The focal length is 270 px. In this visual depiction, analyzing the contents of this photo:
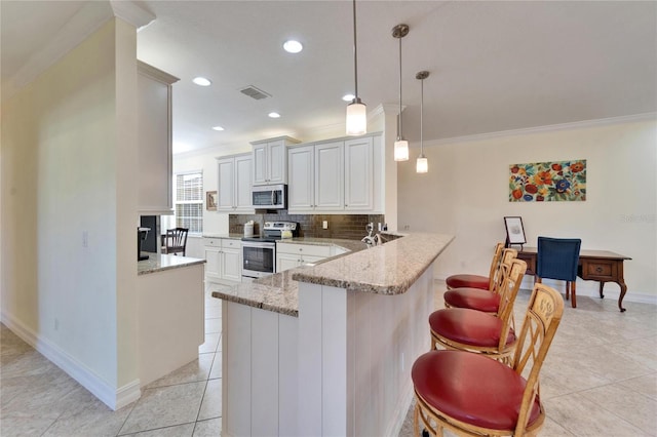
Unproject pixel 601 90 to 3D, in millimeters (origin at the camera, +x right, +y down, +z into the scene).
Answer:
(3147, -1476, 3131)

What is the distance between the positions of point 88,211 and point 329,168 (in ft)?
9.71

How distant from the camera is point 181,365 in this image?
2.29 metres

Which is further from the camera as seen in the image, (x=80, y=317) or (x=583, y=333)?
(x=583, y=333)

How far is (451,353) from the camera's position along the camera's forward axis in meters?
1.19

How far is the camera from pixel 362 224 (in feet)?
14.5

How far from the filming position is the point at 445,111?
149 inches

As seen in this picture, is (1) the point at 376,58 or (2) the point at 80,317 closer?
(2) the point at 80,317

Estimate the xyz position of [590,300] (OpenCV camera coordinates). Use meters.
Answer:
(3.92, 1.22, 4.05)

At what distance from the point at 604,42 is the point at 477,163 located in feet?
9.08

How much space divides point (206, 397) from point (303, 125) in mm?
3916

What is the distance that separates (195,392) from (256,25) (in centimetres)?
278

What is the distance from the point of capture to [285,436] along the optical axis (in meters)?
1.24

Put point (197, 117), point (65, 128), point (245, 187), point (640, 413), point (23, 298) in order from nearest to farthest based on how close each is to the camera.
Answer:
point (640, 413)
point (65, 128)
point (23, 298)
point (197, 117)
point (245, 187)

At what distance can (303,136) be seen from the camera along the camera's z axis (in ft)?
16.4

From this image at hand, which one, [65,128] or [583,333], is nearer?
[65,128]

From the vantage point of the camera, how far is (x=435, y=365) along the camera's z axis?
111 centimetres

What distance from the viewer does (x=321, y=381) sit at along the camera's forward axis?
1002mm

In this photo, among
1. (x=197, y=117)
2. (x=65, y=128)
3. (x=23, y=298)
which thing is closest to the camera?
(x=65, y=128)

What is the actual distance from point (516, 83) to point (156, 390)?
14.5ft

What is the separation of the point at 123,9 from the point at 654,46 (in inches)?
164

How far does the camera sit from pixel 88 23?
1925 mm

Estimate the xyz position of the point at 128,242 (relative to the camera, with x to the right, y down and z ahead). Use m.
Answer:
(-1.37, 0.17, 1.86)
